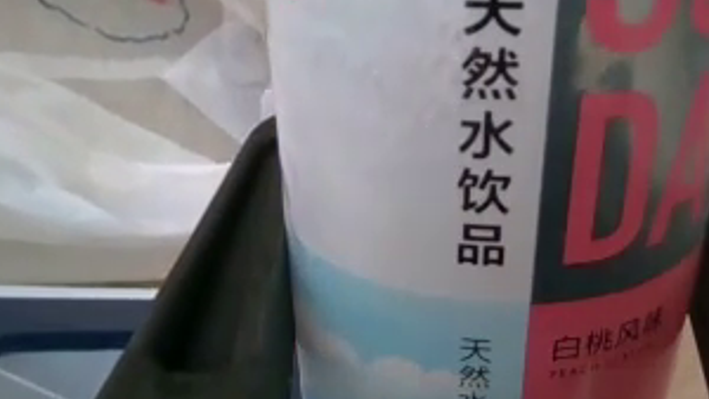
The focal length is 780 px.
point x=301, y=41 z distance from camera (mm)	80
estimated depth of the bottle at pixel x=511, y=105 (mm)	71
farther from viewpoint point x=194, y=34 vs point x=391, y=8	point x=194, y=34
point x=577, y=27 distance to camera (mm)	68
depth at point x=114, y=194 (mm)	199
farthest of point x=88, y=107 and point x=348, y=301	point x=88, y=107
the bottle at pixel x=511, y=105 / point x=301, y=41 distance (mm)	23
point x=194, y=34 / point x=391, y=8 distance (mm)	261
